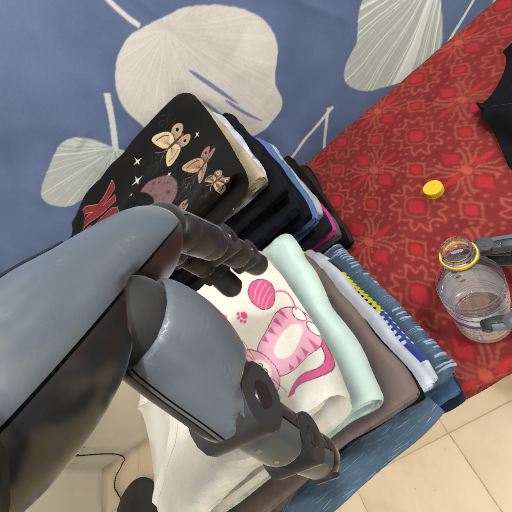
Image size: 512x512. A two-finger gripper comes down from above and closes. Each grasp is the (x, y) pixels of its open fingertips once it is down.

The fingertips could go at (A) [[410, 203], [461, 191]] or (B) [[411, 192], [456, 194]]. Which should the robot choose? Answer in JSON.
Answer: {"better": "B", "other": "slips"}

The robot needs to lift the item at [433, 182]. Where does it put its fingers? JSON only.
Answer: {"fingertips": [[417, 197], [451, 184]]}

